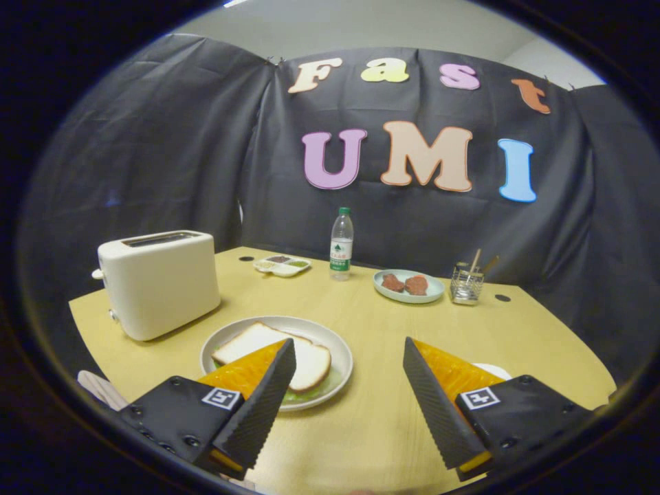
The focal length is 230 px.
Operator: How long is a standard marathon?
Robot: About 42.2 kilometres
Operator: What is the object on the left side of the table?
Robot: It is a white toaster.
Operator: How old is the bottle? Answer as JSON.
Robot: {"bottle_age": null, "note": "can't tell from the photo"}
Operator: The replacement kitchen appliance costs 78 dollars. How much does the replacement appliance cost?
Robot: 78 dollars
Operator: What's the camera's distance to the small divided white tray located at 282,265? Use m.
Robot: 0.73
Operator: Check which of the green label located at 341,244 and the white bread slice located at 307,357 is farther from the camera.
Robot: green label
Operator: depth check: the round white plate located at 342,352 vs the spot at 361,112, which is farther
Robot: spot at 361,112
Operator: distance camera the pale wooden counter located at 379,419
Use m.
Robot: 0.18
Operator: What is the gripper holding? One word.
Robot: Nothing
